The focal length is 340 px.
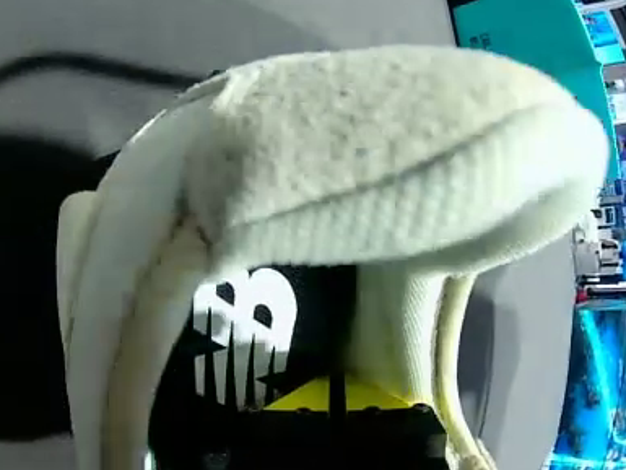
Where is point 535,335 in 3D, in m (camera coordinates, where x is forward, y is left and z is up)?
(0.397, -0.312, -0.140)

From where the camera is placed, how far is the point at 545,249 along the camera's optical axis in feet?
1.490

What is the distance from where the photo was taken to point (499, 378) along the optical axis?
30.3cm

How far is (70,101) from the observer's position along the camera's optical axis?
9.8 cm

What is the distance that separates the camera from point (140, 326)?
64 millimetres

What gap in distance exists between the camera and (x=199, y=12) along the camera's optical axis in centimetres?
13.2

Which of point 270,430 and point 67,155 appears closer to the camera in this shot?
point 270,430

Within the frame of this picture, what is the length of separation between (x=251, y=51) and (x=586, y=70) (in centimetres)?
27.4

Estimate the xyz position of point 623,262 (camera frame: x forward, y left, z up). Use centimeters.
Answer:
(370.1, -476.6, -36.8)

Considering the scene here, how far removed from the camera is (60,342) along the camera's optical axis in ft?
0.298

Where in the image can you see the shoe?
[379,169]

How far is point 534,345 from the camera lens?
0.390m

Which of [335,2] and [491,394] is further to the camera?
[491,394]

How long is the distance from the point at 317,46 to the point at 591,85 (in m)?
0.257

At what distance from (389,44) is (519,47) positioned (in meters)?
0.144

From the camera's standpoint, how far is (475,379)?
0.865 ft

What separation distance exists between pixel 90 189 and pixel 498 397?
0.390 metres

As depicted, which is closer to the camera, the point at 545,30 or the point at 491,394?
the point at 545,30
